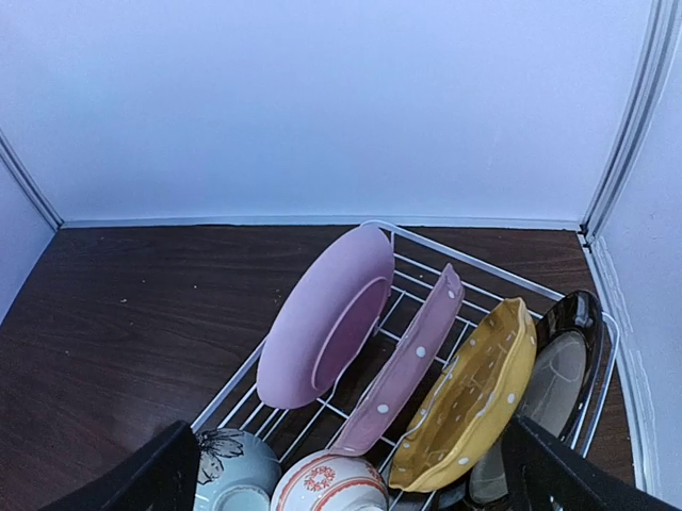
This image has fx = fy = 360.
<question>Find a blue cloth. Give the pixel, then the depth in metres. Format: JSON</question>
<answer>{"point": null, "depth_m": null}</answer>
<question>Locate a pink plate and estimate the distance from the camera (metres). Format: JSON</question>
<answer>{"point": [325, 319], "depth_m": 0.262}</answer>
